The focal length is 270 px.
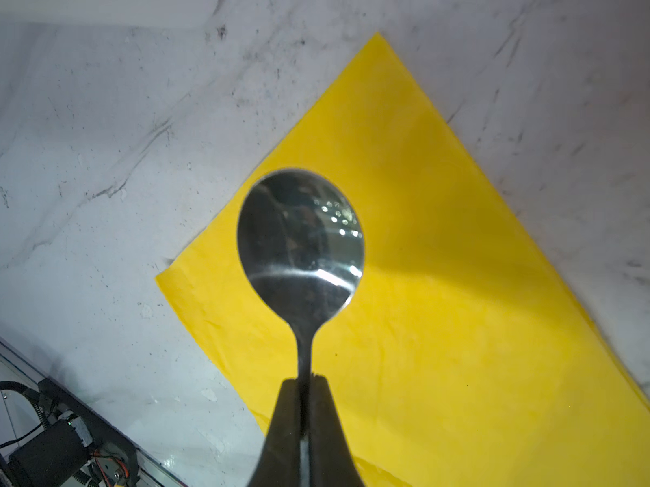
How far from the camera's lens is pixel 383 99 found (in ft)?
0.380

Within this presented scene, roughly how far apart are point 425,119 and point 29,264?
43.2cm

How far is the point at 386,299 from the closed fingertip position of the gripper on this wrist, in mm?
62

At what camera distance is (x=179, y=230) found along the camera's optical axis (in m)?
0.183

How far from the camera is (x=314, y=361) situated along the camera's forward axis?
0.537 feet

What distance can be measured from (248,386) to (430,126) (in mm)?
187

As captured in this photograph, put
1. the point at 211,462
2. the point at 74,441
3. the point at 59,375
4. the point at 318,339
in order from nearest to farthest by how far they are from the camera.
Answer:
the point at 318,339, the point at 211,462, the point at 74,441, the point at 59,375

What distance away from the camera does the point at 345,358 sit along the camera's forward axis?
15.5 cm

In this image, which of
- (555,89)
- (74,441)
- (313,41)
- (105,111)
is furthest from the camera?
(74,441)

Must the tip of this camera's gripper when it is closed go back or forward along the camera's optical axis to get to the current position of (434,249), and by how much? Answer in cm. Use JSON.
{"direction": "forward", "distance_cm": 2.9}

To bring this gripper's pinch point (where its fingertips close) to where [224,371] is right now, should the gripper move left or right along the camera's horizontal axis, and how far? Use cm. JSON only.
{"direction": "left", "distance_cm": 6.5}

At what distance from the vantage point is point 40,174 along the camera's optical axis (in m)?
0.235

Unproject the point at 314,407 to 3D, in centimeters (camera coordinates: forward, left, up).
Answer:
(7.8, 0.3, -4.3)

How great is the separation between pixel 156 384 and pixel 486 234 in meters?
0.285

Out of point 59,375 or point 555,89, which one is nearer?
point 555,89

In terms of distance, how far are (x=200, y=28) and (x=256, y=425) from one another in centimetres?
24.5

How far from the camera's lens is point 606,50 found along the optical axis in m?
0.092

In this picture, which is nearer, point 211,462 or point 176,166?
point 176,166

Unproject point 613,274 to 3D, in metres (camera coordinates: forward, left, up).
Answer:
(0.107, -0.102, -0.010)

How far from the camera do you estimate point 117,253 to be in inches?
8.59

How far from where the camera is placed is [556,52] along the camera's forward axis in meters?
0.096

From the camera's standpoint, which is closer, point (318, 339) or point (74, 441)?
point (318, 339)

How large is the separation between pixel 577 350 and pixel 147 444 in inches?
14.57

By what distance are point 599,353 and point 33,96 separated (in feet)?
1.302

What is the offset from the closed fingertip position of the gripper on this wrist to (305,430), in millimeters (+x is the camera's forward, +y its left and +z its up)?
(-19, -4, 0)

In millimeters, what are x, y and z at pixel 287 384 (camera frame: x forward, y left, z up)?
(89, 12, -42)

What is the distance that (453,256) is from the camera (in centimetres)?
12.2
